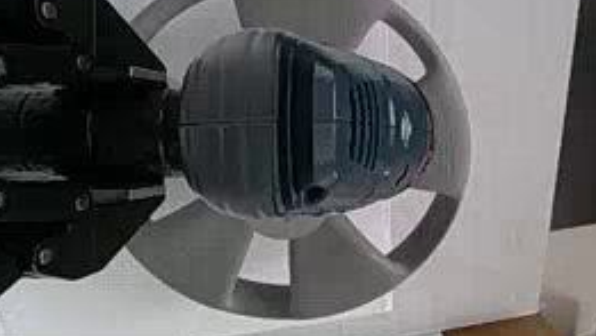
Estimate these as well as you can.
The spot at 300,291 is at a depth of 426 mm.
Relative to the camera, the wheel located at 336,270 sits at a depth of 410 mm.
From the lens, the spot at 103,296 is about 530 mm away.
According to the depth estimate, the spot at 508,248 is 1280 mm from the camera.
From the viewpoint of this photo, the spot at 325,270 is 411 mm away.
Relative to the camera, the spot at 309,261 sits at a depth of 410 mm.
